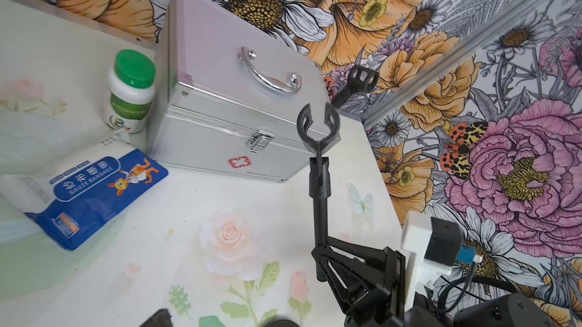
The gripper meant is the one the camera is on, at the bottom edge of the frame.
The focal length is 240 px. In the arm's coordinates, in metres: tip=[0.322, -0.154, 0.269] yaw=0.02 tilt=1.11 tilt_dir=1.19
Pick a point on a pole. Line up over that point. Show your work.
Pole: pixel (319, 209)
Where the gripper would land: (152, 326)
Offset right in the image ~ 0.118 m
Offset up in the image ~ 0.115 m
Image right, in the arm's axes = (cos(yaw), sin(yaw)) = (cos(0.02), sin(0.02)) = (1.000, 0.020)
Image up, in the arm's axes = (-sin(yaw), cos(yaw)) = (-0.020, 1.000)
Move = offset right * image right + offset up * image up = 0.118 * (1.000, 0.020) + 0.115 * (-0.020, 1.000) = (0.116, 0.117) m
Goal = tip + move = (0.322, -0.154) + (0.116, 0.117) = (0.438, -0.037) m
Length of the move = sqrt(0.116**2 + 0.117**2) = 0.165 m
Lined up to begin with (within 0.02 m)? 0.165 >= 0.02, so no
